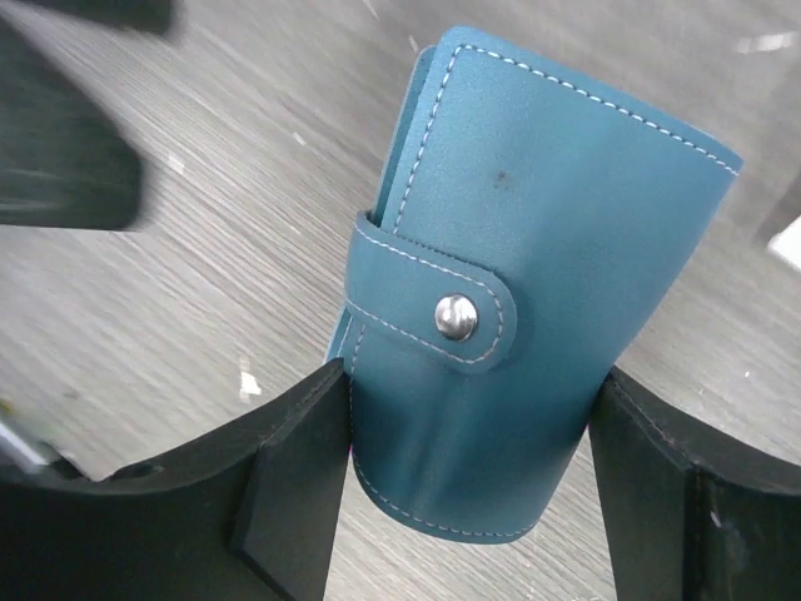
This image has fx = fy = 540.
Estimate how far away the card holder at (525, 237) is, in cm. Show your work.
Real span ≈ 10.3 cm
Edges: (384, 511), (595, 81)
Apparent span = √((595 − 384)² + (511 − 81)²) = 479 px
Distance from the camera = focal length × real span ÷ apparent span = 540 × 10.3 ÷ 479 = 11.6 cm
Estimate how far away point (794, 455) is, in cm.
23.9
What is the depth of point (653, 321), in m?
0.25
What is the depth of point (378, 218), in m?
0.12
